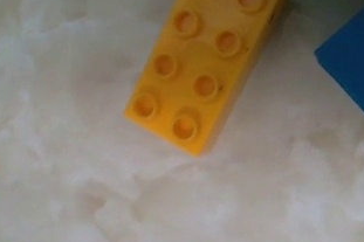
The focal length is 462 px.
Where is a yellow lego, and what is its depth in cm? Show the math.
Location: (207, 50)
Opposite edges: (161, 34), (247, 75)
Apparent span = sqrt((247 - 161)^2 + (75 - 34)^2) = 95 px
Physical span ≈ 3.3 cm
Distance = focal length * physical span / apparent span = 462 * 3.3 / 95 = 16.0 cm
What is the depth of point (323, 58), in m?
0.13
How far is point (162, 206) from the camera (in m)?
0.18
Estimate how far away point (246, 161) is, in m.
0.17
